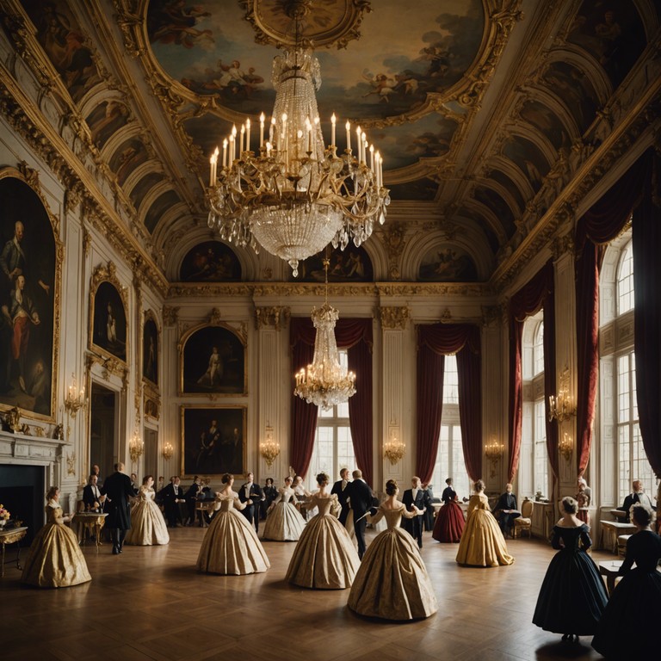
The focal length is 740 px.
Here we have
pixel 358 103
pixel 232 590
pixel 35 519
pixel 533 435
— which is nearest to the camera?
pixel 232 590

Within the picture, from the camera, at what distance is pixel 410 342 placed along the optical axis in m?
22.1

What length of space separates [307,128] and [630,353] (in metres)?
7.56

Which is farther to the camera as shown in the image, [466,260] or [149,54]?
[466,260]

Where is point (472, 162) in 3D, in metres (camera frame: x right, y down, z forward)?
(3.51, -4.14, 18.27)

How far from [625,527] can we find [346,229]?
665cm

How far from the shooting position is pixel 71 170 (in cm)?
1334

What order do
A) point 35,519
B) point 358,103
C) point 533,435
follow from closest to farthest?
point 35,519 < point 358,103 < point 533,435

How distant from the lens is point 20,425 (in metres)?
11.1

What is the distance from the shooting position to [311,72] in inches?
409

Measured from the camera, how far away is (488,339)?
72.5 feet

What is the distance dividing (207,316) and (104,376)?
665 centimetres

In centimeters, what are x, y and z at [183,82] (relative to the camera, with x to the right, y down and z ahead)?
(-285, -483, 1442)

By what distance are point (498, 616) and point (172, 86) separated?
36.6ft

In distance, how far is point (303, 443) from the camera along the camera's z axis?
2147 cm

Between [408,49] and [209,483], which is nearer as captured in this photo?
[408,49]

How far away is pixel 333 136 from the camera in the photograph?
33.4 ft

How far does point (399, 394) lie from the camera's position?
21766 millimetres

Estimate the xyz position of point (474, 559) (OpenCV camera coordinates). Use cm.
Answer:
(234, 372, 1204)

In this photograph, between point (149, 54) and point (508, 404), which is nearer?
point (149, 54)

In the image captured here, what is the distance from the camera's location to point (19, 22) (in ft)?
34.4

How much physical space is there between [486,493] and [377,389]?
169 inches

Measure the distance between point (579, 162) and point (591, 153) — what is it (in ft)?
3.02
